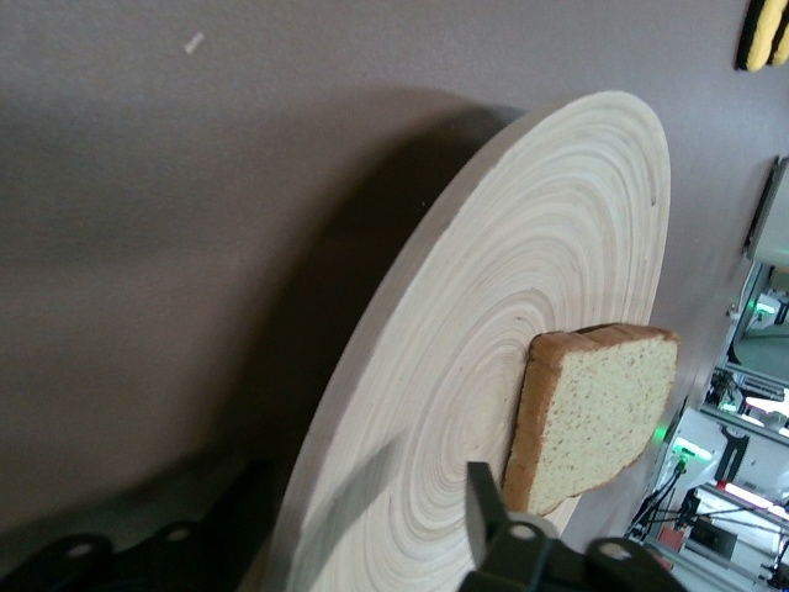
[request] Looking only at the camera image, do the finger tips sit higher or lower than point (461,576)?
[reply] In the camera image, the finger tips appear higher than point (461,576).
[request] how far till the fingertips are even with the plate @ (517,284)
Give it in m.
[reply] Close to 0.053 m.
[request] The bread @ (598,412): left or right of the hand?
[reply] Right, judging by the image.
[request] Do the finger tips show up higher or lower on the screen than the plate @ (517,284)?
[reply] The finger tips are lower in the frame.
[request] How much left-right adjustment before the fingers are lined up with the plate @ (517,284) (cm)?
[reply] 6.3 cm right, roughly.
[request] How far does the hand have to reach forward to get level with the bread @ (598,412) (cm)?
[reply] 11.6 cm in the pointing direction.
